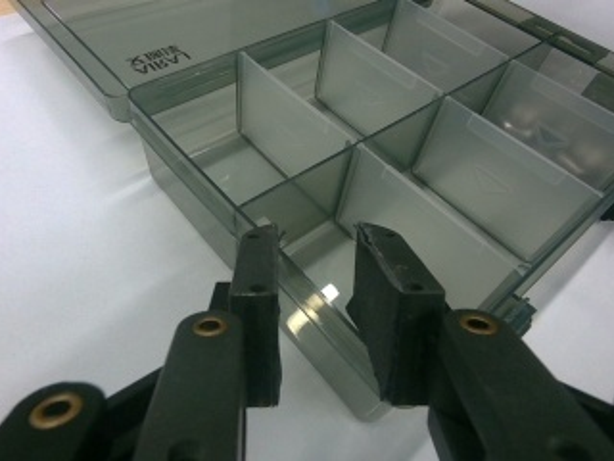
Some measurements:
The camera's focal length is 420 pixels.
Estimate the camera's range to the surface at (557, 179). 143 mm
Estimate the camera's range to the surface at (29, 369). 119 mm
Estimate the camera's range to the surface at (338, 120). 206 mm
